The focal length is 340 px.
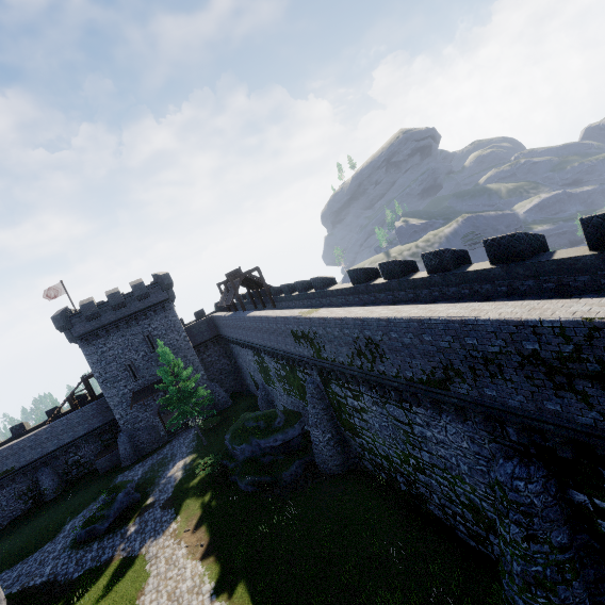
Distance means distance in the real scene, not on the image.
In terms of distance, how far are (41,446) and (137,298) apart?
59.6 feet

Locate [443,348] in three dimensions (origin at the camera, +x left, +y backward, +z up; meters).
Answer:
(-4.03, -9.86, -1.33)

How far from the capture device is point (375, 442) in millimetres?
17854

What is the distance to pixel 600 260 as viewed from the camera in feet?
30.3

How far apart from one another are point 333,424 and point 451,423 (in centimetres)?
1061

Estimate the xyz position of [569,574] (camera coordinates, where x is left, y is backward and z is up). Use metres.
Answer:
(-6.81, -9.04, -6.95)

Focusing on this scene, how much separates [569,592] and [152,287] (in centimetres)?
3763

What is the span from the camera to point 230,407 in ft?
129

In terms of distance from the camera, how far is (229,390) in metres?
43.9

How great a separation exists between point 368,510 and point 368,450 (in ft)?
9.27

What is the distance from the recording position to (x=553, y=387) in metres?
7.51

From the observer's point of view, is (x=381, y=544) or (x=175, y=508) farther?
(x=175, y=508)

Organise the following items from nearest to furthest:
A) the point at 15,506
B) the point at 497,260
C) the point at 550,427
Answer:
the point at 550,427, the point at 497,260, the point at 15,506

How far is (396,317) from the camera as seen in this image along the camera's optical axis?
1110 cm

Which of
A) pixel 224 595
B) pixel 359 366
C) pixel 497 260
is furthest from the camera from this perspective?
pixel 224 595

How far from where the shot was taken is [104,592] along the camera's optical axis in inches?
767

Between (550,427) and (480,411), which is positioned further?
(480,411)

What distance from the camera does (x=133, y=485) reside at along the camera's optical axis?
92.2 feet

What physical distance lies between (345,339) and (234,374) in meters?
32.2

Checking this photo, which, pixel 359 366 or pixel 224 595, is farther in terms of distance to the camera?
pixel 224 595

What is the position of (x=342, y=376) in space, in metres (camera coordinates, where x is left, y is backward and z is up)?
(-2.02, -17.53, -3.77)

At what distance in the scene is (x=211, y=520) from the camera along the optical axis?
21.9 meters

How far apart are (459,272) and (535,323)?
20.7ft
